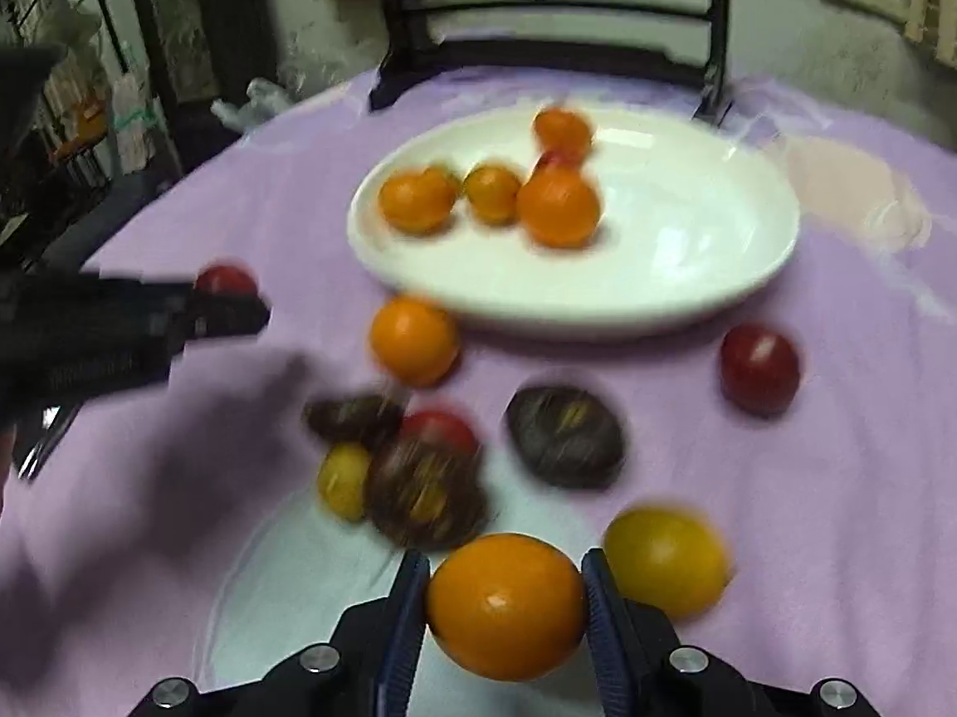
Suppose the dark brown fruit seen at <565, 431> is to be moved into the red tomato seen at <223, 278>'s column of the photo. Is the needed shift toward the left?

yes

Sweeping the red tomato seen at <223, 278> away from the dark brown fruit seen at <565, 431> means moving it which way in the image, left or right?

left

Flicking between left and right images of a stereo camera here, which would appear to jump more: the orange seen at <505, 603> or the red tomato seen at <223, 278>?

the orange

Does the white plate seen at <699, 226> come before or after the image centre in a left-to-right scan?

after

